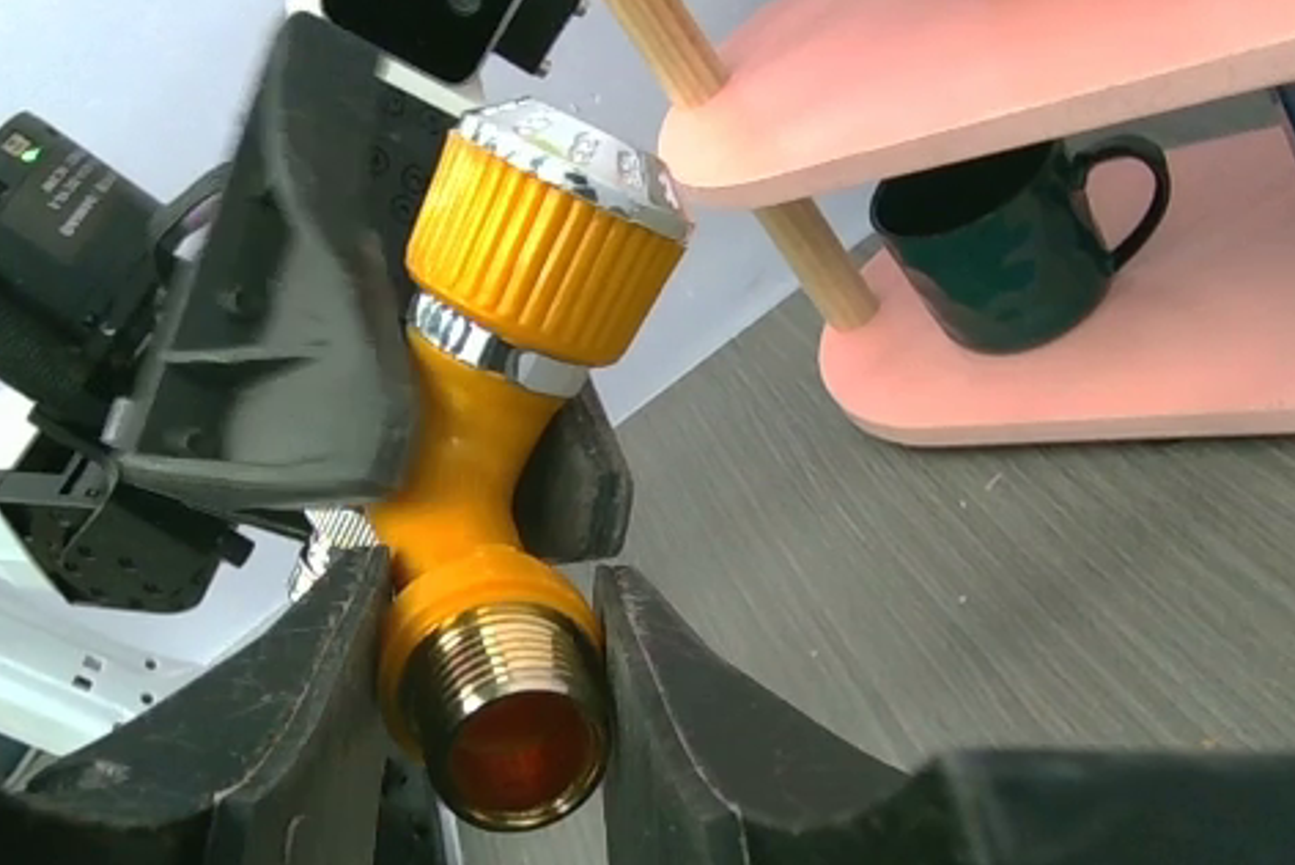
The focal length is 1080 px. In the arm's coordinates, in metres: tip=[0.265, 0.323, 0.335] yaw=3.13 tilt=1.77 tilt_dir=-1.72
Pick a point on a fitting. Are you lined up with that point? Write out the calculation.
Fitting: at (547, 245)
Going straight down, the gripper lands at: (491, 587)
Error right in the picture ≈ 0.029 m
Error up in the picture ≈ 0.026 m
Picture right, in the arm's axes = (cos(yaw), sin(yaw)) = (cos(3.13), sin(3.13)) = (-1.000, 0.012)
Picture up, in the arm's axes = (-sin(yaw), cos(yaw)) = (-0.012, -1.000)
Move = error right × picture right + error up × picture up = 0.029 × (-1.000, 0.012) + 0.026 × (-0.012, -1.000) = (-0.029, -0.026) m
New position = tip + move = (0.265, 0.323) + (-0.029, -0.026) = (0.236, 0.297) m
Length of the move = √((-0.029)² + (-0.026)²) = 0.039 m
Lined up (within 0.02 m)? 0.039 ≥ 0.02, so no
